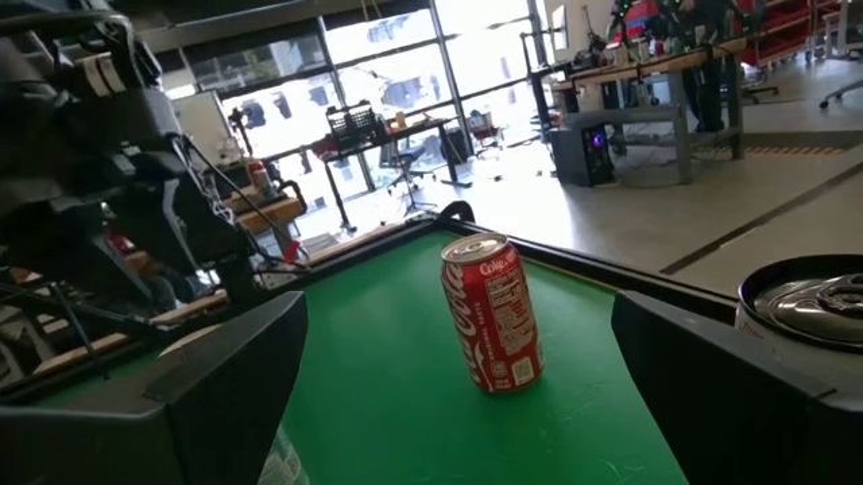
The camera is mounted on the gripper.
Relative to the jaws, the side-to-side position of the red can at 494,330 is 3 cm right.
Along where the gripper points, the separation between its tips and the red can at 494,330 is 18 cm.
